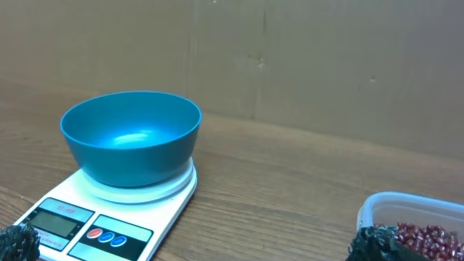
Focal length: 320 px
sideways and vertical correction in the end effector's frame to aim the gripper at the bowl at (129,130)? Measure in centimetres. To line the gripper up with the bowl at (129,130) in its own frame, it should move 10.0 centimetres left and 13.2 centimetres down.
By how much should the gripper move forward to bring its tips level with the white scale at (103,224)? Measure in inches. About 7.6 inches.
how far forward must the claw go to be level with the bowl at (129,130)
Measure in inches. 14.0 inches.
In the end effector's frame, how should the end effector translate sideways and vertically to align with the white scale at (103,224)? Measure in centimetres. The gripper should go 10.0 centimetres left and 16.6 centimetres down.
